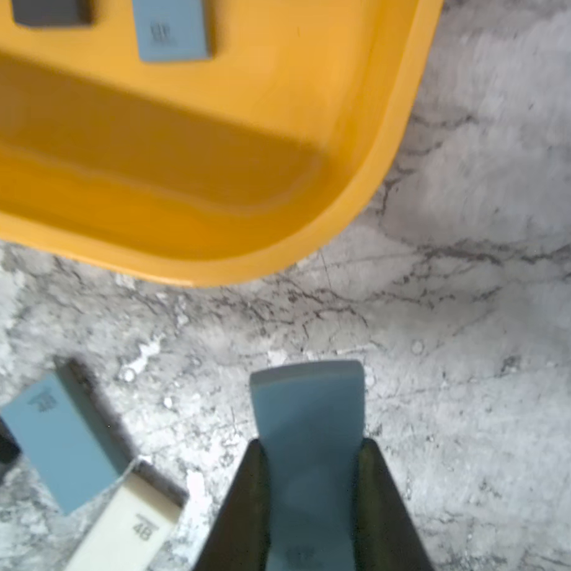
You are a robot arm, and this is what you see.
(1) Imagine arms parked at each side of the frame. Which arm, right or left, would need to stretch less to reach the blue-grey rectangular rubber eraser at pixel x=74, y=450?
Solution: left
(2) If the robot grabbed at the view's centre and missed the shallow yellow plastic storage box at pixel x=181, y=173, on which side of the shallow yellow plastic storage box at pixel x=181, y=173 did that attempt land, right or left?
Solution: right
